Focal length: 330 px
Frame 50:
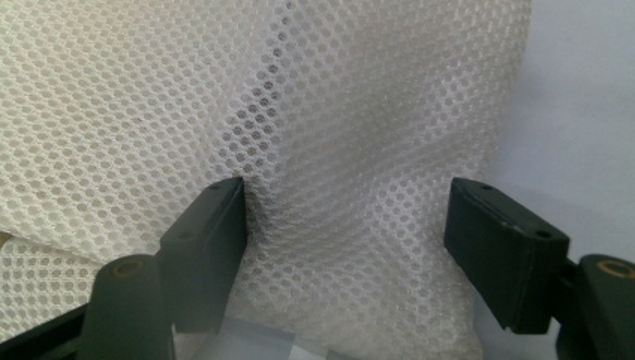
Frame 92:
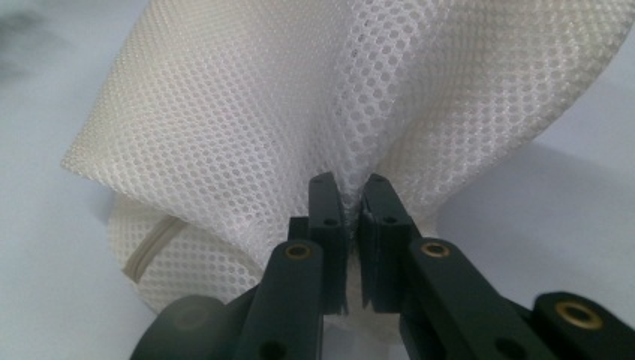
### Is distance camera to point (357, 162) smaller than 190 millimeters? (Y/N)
Y.

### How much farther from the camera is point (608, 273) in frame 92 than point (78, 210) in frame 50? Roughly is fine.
52 millimeters.

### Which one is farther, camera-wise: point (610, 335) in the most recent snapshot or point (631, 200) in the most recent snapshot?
Point (631, 200) in the most recent snapshot.

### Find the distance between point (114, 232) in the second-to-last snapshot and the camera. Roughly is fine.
Roughly 96 millimeters.

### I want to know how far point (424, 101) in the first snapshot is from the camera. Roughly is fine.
Roughly 95 millimeters.

